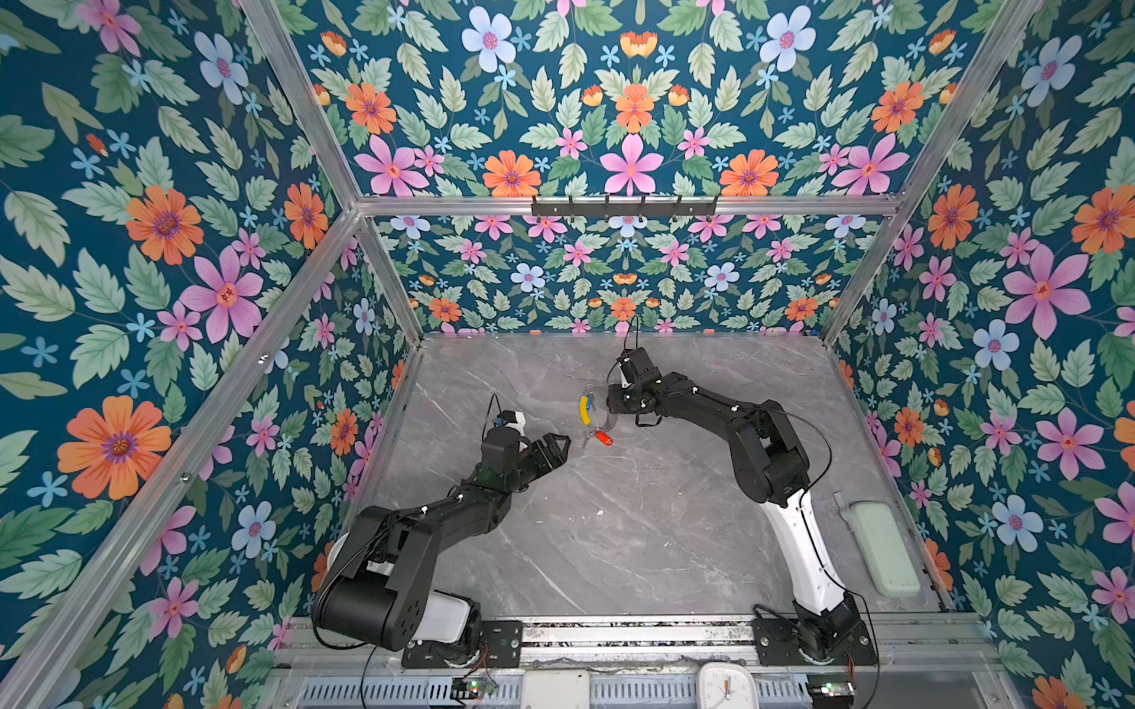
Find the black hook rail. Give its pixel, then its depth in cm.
(643, 210), 93.4 cm
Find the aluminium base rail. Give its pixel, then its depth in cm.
(545, 644), 76.7 cm
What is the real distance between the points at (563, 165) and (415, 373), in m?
0.665
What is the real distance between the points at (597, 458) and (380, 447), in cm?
53.8
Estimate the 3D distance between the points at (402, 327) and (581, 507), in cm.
71.8
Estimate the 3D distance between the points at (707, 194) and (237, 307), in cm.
89.6
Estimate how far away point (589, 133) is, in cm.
84.5
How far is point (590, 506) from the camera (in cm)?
91.9
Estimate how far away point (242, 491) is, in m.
0.692
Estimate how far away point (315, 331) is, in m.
0.860
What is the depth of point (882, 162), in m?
0.889
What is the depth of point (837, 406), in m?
1.087
